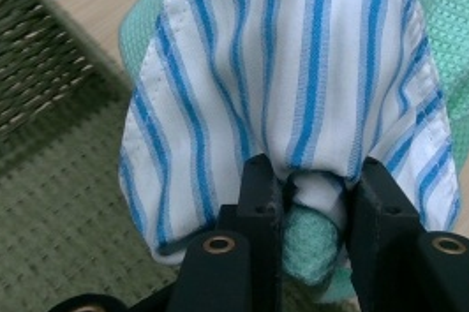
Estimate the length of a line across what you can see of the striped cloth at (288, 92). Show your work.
True span ≈ 8.4 cm
Edges: (129, 112), (436, 74)
Span in the image = √((436 - 129)² + (112 - 74)²) = 309 px
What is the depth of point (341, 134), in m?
0.084
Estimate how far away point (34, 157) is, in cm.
31.7
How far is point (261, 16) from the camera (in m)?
0.089
